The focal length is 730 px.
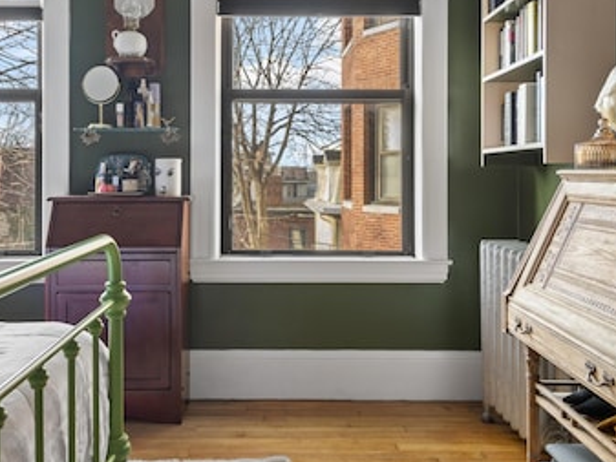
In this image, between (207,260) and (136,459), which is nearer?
(136,459)

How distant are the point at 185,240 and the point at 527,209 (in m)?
1.63

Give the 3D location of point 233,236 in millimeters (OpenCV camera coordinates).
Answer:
(-386, 26, 3740)

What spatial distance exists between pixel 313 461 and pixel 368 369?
828 mm

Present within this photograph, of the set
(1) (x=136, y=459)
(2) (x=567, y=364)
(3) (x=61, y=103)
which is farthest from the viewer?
(3) (x=61, y=103)

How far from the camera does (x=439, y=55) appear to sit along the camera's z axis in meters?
3.59

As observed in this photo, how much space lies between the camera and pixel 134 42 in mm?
3335

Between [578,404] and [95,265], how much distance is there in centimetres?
205

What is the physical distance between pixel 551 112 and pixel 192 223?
5.81 ft

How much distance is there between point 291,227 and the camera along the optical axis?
149 inches

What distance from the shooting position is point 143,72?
3.45 m

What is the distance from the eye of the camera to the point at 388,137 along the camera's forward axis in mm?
3748

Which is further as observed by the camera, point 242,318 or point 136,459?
point 242,318

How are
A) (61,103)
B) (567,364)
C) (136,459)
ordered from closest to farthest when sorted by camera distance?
(567,364), (136,459), (61,103)

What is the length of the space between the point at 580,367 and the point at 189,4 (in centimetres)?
253

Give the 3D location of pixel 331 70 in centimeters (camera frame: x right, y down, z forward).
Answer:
(12, -82, 370)

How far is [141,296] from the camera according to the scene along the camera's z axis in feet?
10.6

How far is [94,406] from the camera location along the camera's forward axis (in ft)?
5.95

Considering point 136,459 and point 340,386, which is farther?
point 340,386

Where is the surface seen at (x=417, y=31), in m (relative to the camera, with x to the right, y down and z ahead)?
(0.55, -1.00, 3.62)

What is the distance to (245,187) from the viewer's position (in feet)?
12.2

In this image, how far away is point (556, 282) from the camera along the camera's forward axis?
6.98 feet

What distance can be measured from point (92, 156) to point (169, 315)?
90 cm
